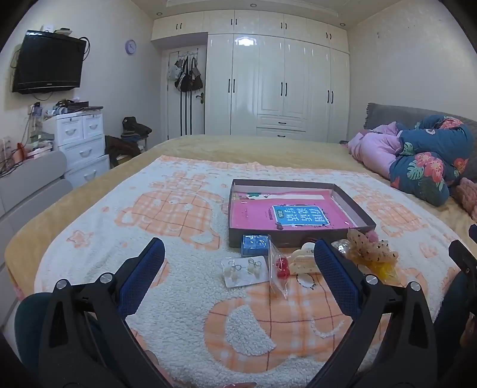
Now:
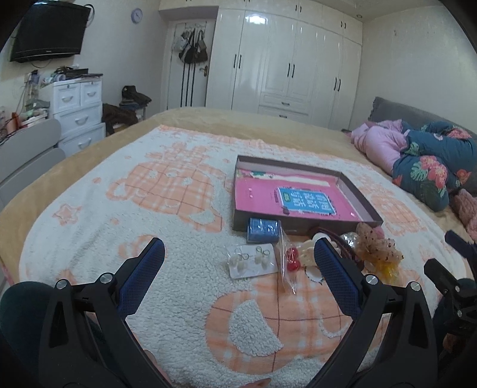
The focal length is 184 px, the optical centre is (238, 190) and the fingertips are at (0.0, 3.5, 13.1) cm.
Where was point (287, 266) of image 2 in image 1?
[277, 274]
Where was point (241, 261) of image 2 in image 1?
[235, 272]
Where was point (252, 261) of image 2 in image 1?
[245, 272]
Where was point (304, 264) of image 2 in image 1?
[294, 272]
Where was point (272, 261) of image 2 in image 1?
[264, 271]
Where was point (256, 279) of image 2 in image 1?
[250, 287]
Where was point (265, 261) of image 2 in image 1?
[257, 271]
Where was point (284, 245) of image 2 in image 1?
[273, 256]
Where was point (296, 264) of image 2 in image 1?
[286, 272]
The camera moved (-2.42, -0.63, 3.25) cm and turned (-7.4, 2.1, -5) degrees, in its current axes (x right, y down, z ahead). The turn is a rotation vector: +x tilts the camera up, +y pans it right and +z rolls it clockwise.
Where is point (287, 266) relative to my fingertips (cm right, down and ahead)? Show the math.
Match in image 1: (277, 274)
Lens distortion: small
Without the rotation = (277, 274) rotated by (7.4, -2.1, 5) degrees = (262, 249)
Disparity in x = 262 - 287 = -25 px
Pixels from centre = 262 - 238 = 24 px
Depth = (focal length * move right - pixels from centre * move ahead) / disparity = (184 * (-2.42) - 24 * 3.25) / (-25) = (-445.28 - 78) / (-25) = -523.28 / (-25) = 20.9 cm
Right of the camera: about 6.2 cm
Down from the camera: about 9.5 cm
Offset = (right, down, depth) - fingertips = (6.2, 9.5, 20.9) - (0.0, 3.5, 13.1) = (6.2, 6.0, 7.8) cm
Between the fingers? no
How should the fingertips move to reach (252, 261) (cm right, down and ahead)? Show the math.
Match in image 1: (245, 272)
Lens distortion: small
Without the rotation = (245, 272) rotated by (7.4, -2.1, 5) degrees = (232, 245)
Disparity in x = 232 - 252 = -20 px
Pixels from centre = 232 - 238 = -6 px
Depth = (focal length * move right - pixels from centre * move ahead) / disparity = (184 * (-2.42) - (-6) * 3.25) / (-20) = (-445.28 - (-19.5)) / (-20) = -425.78 / (-20) = 21.3 cm
Right of the camera: about 1.8 cm
Down from the camera: about 8.7 cm
Offset = (right, down, depth) - fingertips = (1.8, 8.7, 21.3) - (0.0, 3.5, 13.1) = (1.8, 5.2, 8.2) cm
Between the fingers? no
